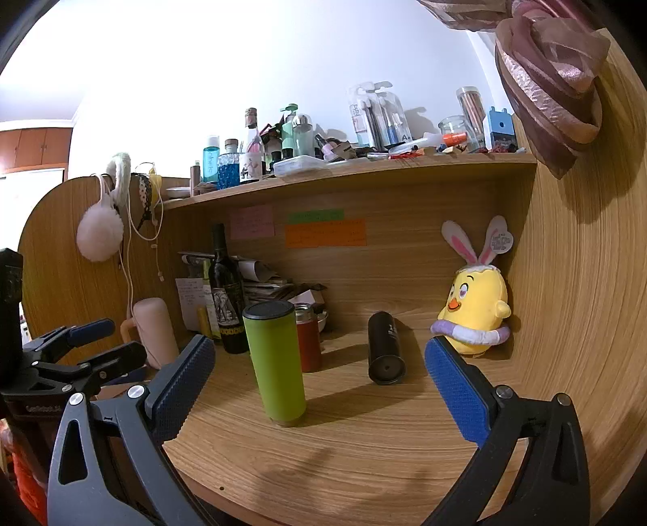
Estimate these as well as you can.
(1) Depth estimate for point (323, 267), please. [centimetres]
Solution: 62.6
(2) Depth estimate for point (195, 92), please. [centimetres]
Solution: 66.1
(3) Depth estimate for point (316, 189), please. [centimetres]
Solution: 48.0
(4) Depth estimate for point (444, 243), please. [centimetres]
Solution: 51.1
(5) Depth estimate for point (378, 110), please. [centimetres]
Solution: 45.2
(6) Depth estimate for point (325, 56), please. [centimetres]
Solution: 50.6
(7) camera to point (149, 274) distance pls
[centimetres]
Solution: 50.0
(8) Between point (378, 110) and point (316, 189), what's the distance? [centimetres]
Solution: 23.0
